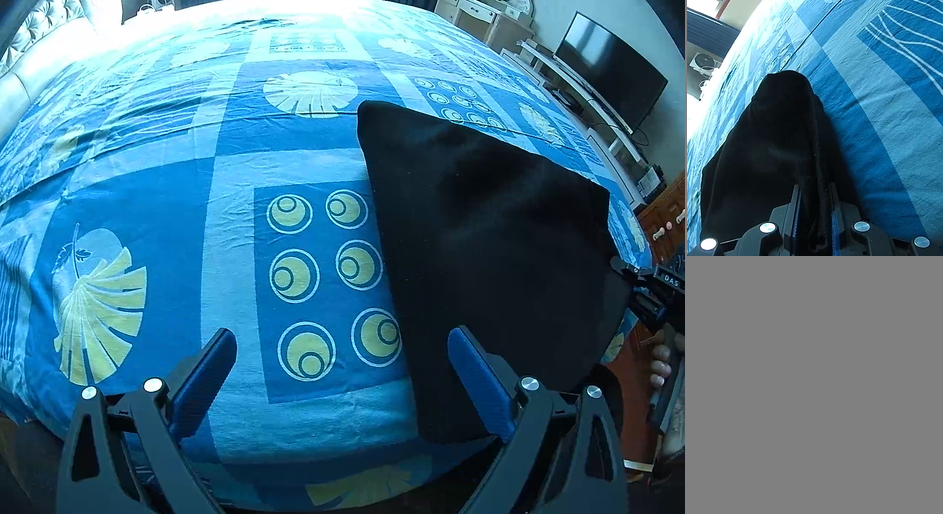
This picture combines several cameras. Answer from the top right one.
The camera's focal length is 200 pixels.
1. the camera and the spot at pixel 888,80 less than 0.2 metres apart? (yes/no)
Yes
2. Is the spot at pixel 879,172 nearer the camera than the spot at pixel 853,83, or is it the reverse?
Looks like the spot at pixel 879,172.
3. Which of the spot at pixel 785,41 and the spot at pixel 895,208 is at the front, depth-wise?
That's the spot at pixel 895,208.
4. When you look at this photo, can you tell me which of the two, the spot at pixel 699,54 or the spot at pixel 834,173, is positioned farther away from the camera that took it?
I'd go with the spot at pixel 699,54.
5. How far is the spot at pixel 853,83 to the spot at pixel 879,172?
Roughly 0.09 metres in a straight line.
